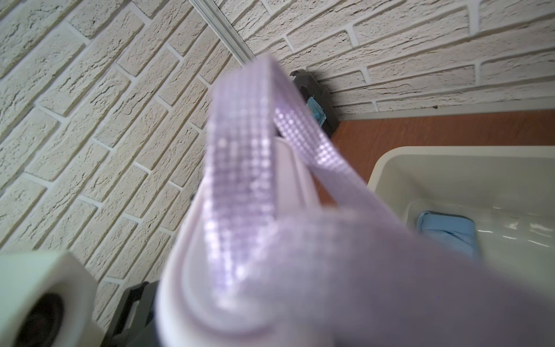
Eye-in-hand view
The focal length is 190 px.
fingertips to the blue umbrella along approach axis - 141 millimetres
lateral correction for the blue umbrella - Right
